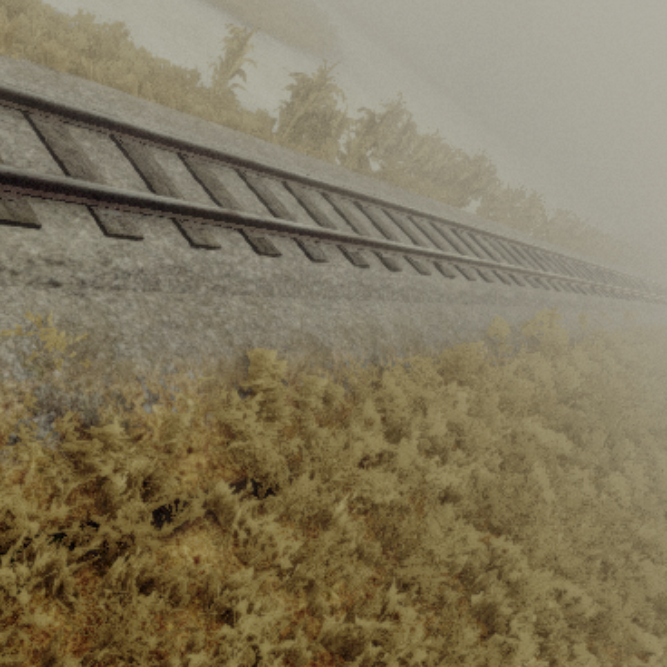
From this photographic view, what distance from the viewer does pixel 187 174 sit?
25.4 feet

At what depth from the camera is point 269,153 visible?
10895 mm

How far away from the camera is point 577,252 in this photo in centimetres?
2785

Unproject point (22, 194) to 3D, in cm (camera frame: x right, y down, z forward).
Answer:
(-269, -118, 529)

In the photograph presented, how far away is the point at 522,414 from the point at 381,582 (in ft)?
16.1

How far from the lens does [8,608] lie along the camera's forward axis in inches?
123

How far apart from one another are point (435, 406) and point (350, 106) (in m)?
18.9

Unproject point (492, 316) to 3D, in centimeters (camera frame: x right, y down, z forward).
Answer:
(321, -32, 1157)

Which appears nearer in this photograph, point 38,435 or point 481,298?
point 38,435

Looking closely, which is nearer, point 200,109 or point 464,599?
point 464,599

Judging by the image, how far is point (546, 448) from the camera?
8.64 metres

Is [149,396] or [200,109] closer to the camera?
[149,396]

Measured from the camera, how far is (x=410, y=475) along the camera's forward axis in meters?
6.26

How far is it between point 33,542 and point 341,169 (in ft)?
36.1

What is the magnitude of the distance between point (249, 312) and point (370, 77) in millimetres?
31260

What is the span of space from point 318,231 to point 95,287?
3774mm

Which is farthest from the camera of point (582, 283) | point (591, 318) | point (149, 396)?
point (582, 283)

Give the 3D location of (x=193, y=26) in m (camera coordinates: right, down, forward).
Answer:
(-4.05, -8.90, 17.92)

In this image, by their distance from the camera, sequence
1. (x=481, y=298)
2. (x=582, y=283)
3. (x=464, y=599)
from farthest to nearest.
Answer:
1. (x=582, y=283)
2. (x=481, y=298)
3. (x=464, y=599)

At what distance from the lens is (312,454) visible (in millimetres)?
5553

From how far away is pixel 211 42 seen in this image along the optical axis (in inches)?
702

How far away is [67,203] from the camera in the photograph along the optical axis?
5.68 meters
